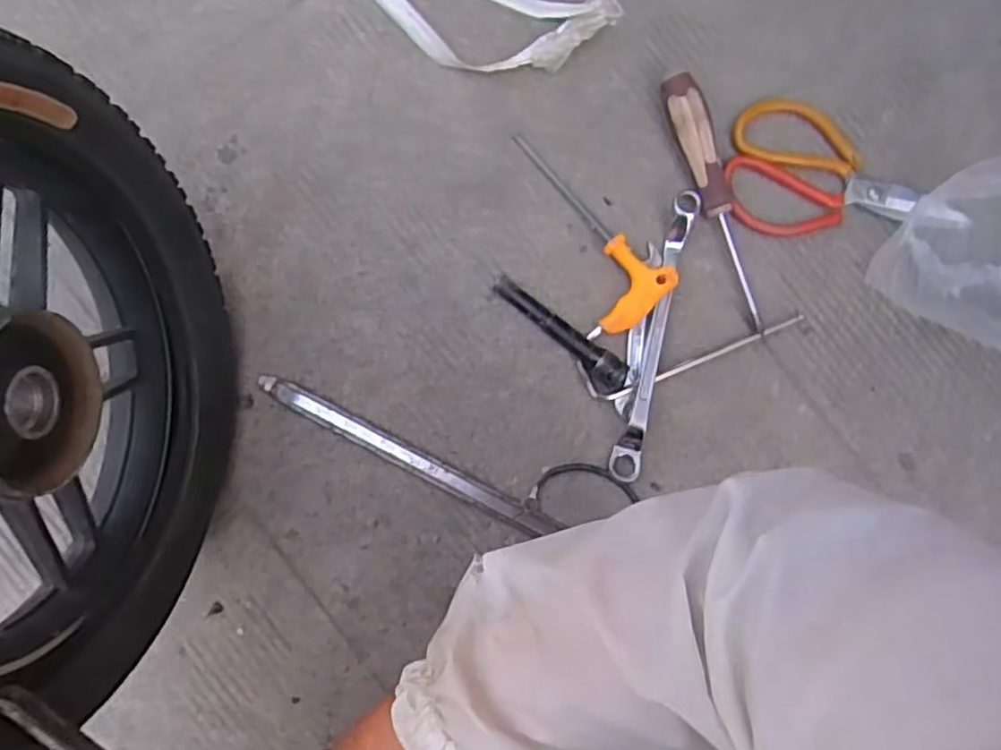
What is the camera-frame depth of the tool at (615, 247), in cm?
52.7
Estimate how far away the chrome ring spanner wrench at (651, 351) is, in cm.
52.7
